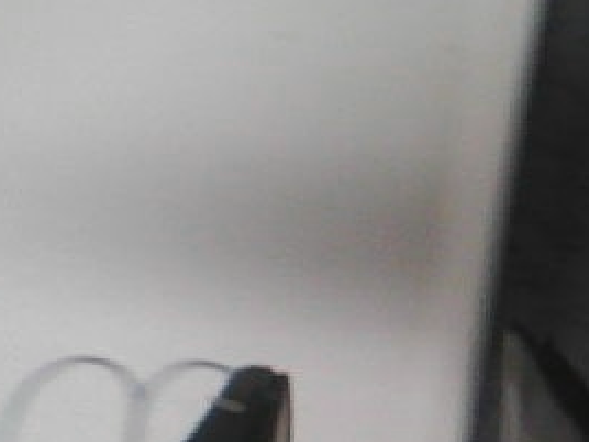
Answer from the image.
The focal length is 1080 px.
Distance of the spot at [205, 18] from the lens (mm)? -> 205 millimeters
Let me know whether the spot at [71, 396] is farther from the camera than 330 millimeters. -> nope
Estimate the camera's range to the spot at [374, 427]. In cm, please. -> 21.4 centimeters
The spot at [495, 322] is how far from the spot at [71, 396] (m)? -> 0.083 meters
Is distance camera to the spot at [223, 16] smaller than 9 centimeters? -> nope
